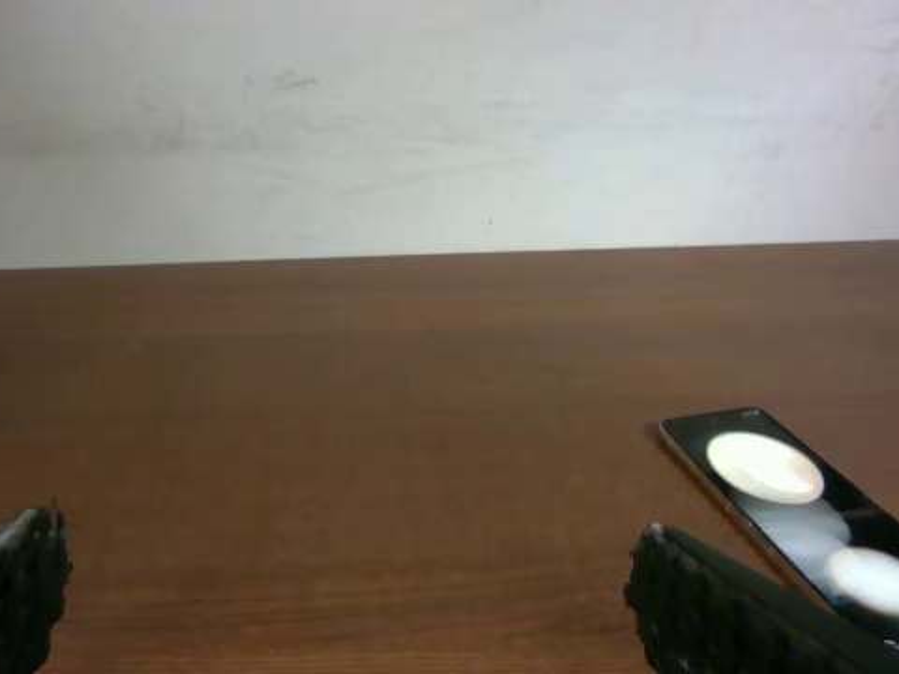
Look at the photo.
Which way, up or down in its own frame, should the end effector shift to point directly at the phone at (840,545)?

Down

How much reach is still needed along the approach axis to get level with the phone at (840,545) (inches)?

Around 5.7 inches

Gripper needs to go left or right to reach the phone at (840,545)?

Right

